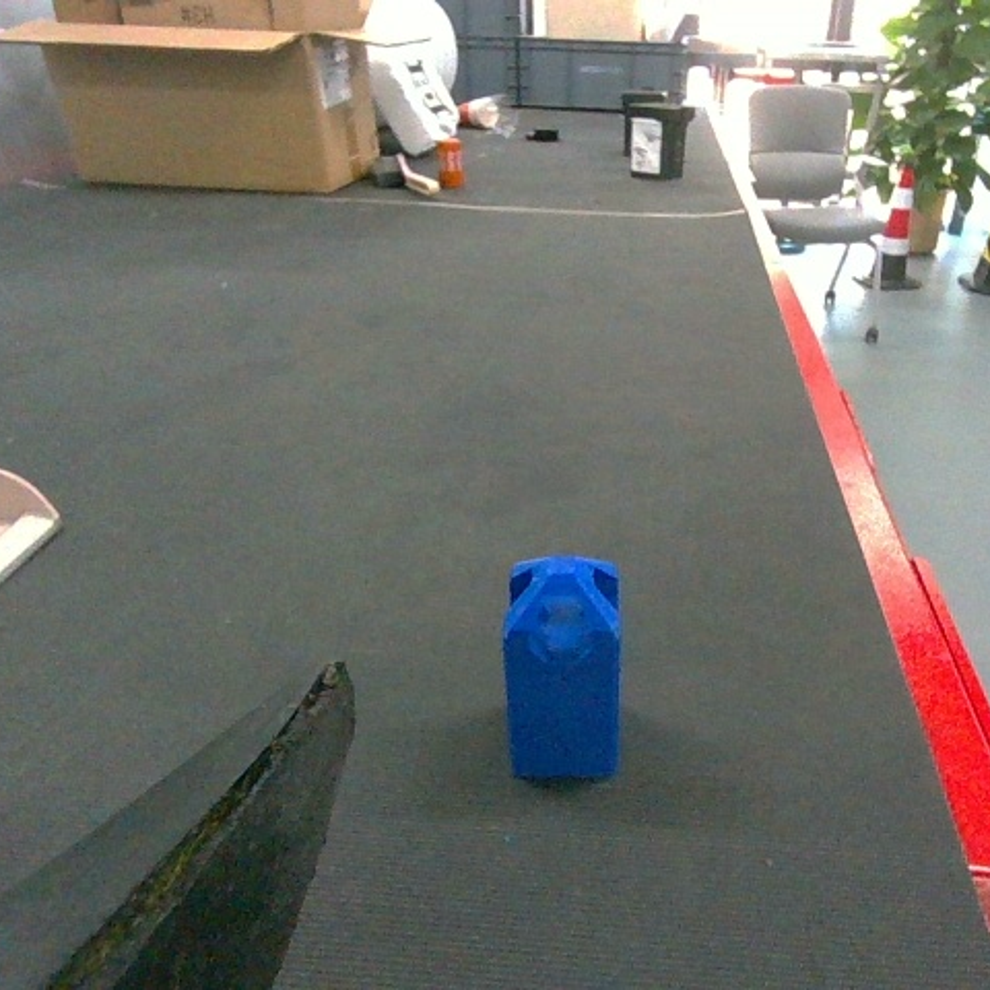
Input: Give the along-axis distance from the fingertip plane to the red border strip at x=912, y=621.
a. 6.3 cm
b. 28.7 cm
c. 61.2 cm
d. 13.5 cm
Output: b.
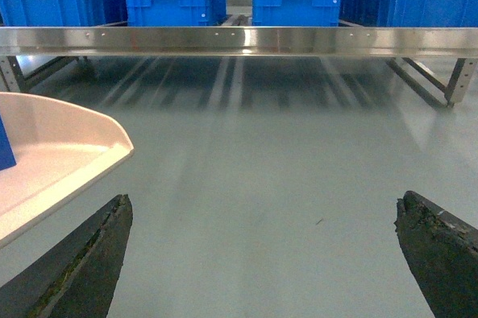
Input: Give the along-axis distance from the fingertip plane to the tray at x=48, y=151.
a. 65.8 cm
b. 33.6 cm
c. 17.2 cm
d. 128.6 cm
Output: c.
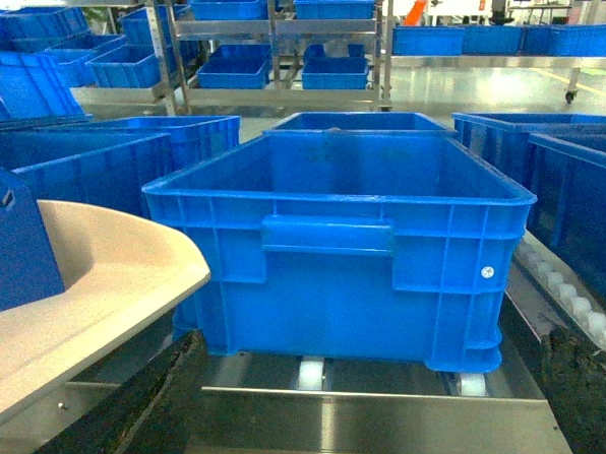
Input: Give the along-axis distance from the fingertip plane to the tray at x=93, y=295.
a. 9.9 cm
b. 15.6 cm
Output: b.
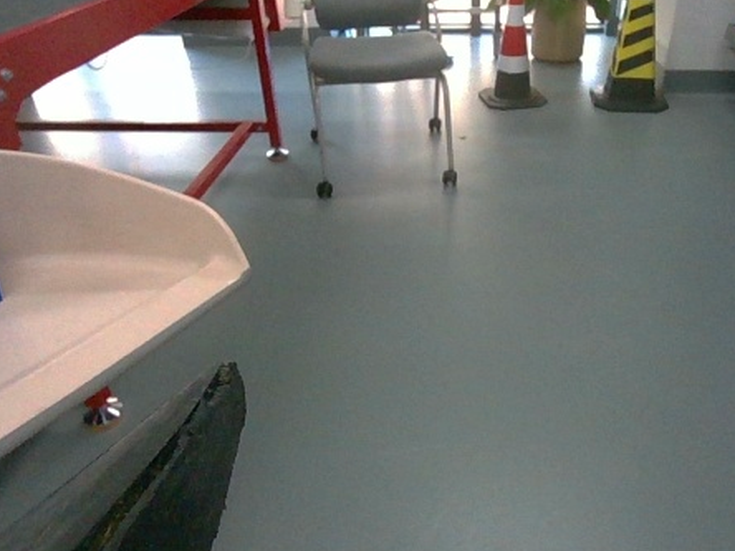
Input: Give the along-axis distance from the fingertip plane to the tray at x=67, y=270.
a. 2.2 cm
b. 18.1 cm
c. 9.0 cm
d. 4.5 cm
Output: b.
